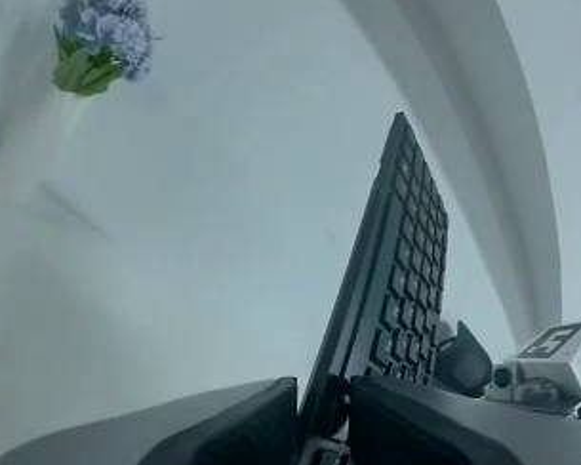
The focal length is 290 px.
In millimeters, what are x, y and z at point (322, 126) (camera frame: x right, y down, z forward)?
(46, -158, 411)

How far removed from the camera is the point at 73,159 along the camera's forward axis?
344 mm

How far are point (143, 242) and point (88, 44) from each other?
10.86 inches

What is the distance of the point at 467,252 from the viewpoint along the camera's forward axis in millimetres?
584

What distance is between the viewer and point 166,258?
43.6 cm

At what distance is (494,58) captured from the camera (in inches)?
12.97

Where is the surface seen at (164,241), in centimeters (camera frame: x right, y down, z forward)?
(-19.2, 1.3, 42.5)

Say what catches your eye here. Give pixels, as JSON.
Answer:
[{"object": "white vase", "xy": [27, 153]}]

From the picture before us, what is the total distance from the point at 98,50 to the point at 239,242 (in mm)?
317

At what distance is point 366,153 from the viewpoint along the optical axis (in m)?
0.44

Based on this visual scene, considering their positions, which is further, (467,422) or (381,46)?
(381,46)

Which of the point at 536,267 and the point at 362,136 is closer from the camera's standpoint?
the point at 362,136

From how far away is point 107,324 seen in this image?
13.07 inches

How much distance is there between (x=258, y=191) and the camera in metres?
0.43

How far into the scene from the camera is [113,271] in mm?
404

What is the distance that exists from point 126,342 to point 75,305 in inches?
3.15

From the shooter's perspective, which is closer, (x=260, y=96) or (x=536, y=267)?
(x=260, y=96)

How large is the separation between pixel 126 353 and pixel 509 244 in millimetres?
824
